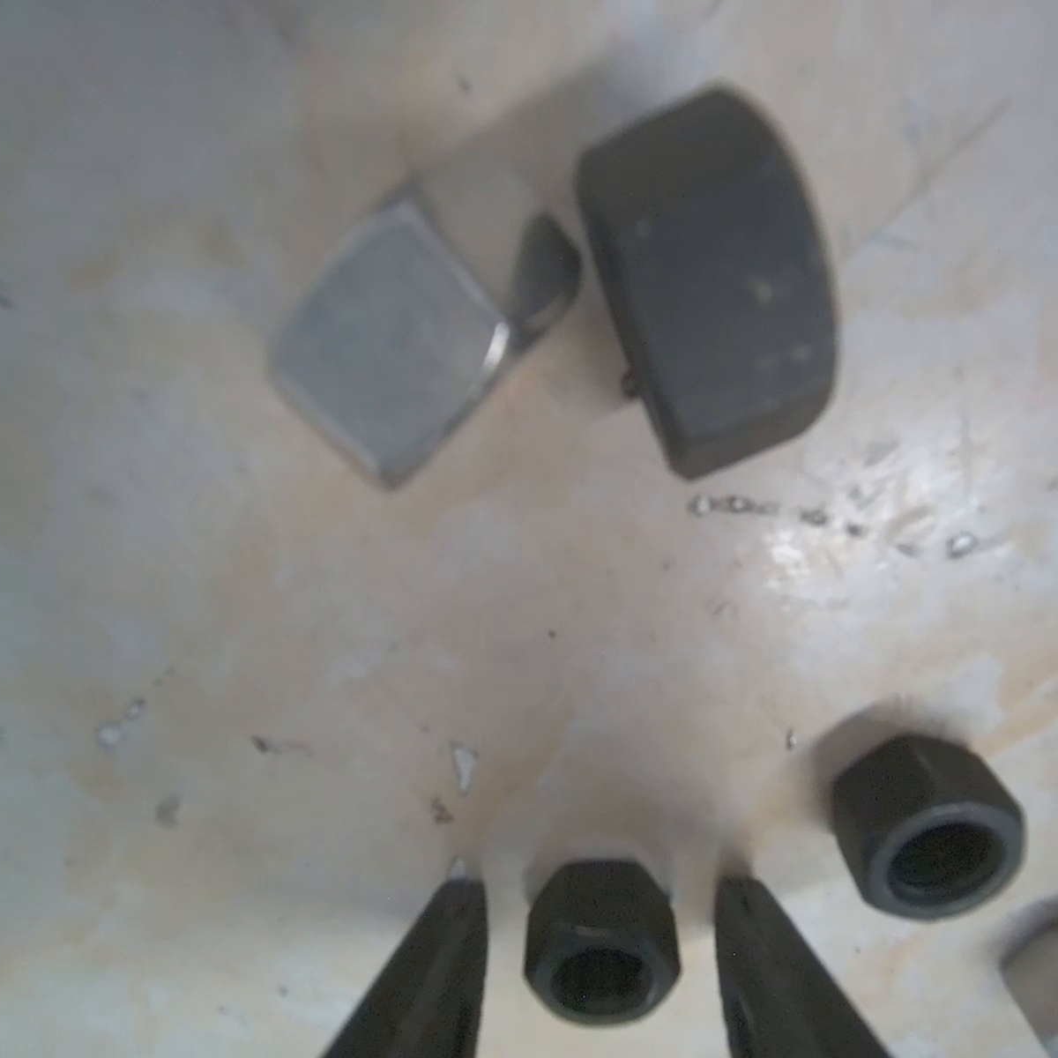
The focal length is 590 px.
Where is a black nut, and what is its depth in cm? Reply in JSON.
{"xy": [602, 960], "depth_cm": 8.8}
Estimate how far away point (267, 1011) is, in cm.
9.9
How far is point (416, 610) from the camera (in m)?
0.070
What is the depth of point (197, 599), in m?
0.069
